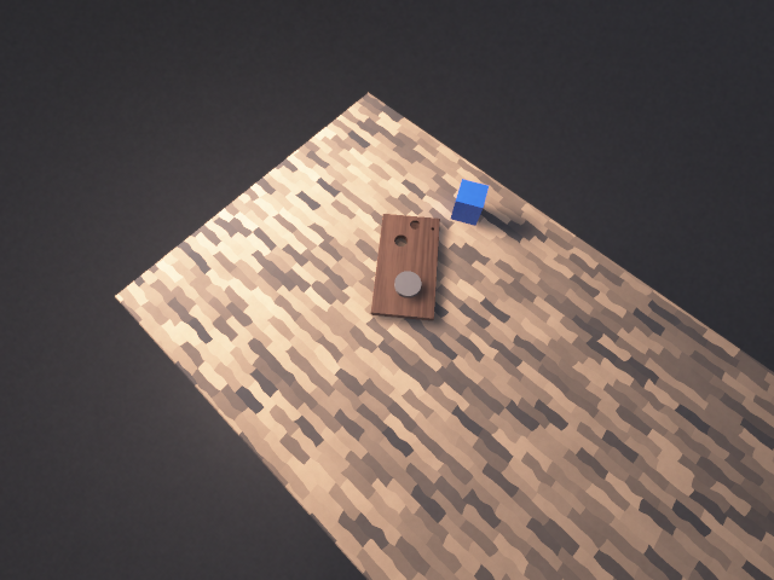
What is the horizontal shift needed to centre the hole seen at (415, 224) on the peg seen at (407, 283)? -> Around 0.107m
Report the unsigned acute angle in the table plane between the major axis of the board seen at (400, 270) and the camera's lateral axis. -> Around 84°
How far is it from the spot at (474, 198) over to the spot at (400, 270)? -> Around 0.157m
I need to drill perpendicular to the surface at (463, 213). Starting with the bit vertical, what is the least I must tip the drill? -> Around 90°
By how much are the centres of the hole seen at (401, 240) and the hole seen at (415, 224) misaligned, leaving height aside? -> Around 0.037m
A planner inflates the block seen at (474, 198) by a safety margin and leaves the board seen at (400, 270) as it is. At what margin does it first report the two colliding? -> Around 0.019m
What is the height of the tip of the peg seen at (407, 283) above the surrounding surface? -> Around 0.009m
